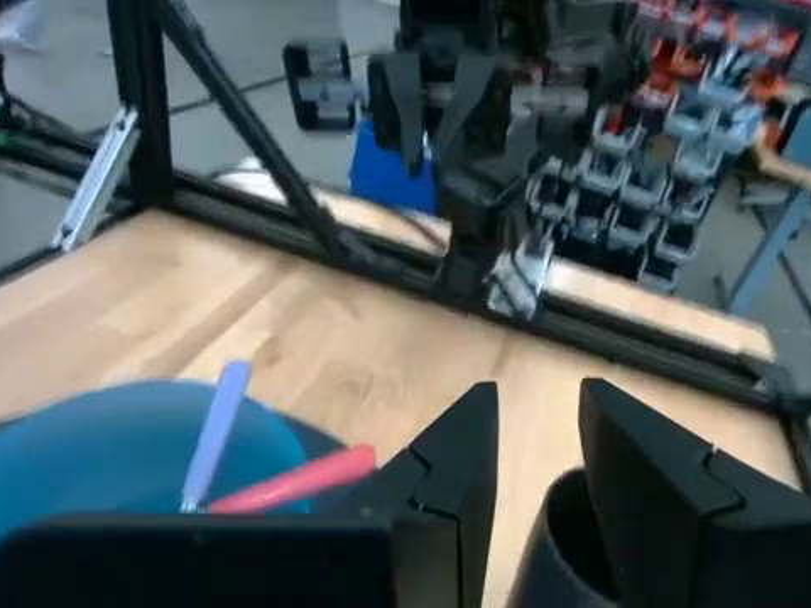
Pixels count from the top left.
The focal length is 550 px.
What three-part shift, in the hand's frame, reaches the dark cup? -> Right by 0.023 m, down by 0.136 m, forward by 0.083 m.
